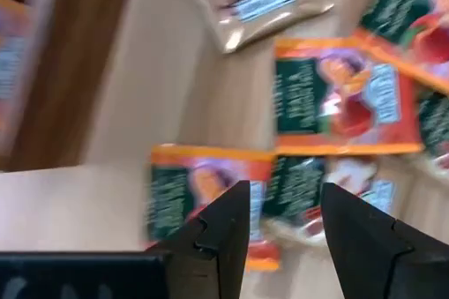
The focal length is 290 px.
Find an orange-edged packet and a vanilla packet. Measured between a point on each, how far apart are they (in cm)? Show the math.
Orange-edged packet: at (345, 97), depth ≈ 15.6 cm
Vanilla packet: at (249, 11), depth ≈ 16.0 cm
Gap in the image plane ≈ 7.2 cm
Depth gap = 16.0 − 15.6 = 0.4 cm
Total distance = √(gap in the image plane² + depth gap²) = √(7.2² + 0.4²) = 7.2 cm
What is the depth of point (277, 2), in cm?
16.0
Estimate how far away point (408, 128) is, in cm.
15.3
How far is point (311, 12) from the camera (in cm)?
16.1
